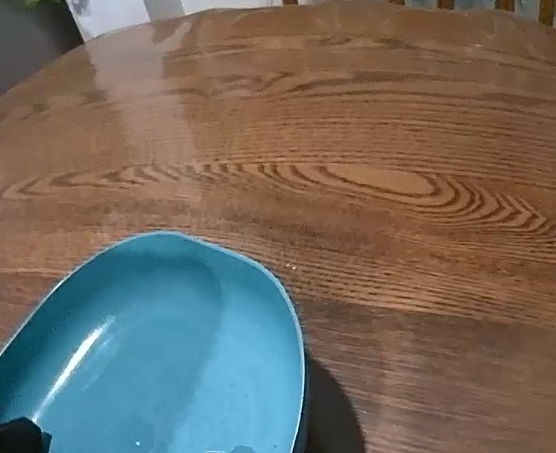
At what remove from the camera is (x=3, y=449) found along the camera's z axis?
0.402 feet

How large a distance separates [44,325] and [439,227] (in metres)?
0.170

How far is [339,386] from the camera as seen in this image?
0.151 metres

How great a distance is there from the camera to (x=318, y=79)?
29.9 cm

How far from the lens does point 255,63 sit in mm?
331

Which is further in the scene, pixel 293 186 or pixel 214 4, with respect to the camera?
pixel 214 4

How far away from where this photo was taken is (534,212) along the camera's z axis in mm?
196

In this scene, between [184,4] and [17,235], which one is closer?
[17,235]

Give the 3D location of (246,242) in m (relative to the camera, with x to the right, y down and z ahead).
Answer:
(-0.014, 0.007, 0.204)

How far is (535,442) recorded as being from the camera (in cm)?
12.6

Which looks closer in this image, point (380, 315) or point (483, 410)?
point (483, 410)

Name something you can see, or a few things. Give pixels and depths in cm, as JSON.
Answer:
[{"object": "table", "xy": [365, 120], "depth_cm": 25.9}]

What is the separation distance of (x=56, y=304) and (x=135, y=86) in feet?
0.736

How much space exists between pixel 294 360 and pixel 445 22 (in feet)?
1.136

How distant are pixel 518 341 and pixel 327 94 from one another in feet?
0.618

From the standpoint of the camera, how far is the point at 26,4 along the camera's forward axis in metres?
0.997

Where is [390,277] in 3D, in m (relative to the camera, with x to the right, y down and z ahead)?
(0.045, 0.019, 0.180)

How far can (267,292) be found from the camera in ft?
0.472
